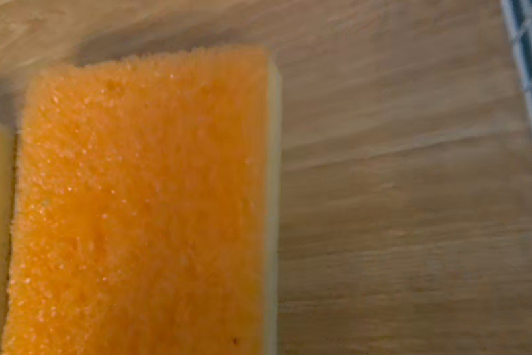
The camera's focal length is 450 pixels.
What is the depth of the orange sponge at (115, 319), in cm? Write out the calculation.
Actual size ≈ 7.1 cm
Edges: (8, 317), (273, 324)
Size in pixels = √((273 - 8)² + (324 - 317)²) = 265 px
Depth = focal length · actual size / size in pixels = 450 · 7.1 / 265 = 12.1 cm
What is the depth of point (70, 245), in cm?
12.1
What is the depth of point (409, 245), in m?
0.117
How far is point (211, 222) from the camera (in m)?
0.112
